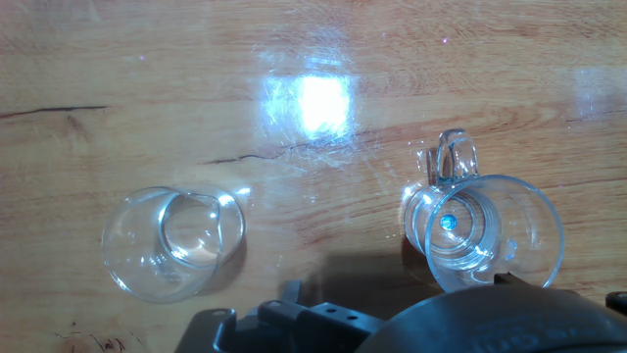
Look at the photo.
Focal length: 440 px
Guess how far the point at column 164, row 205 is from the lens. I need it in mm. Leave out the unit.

424

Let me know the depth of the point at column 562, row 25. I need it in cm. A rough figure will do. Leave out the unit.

42

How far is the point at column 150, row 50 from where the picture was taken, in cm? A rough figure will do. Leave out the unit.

42

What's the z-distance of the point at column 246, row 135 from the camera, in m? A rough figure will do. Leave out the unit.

0.43

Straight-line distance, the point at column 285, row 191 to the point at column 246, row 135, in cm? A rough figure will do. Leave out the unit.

7

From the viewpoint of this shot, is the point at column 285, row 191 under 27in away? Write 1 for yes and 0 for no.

1

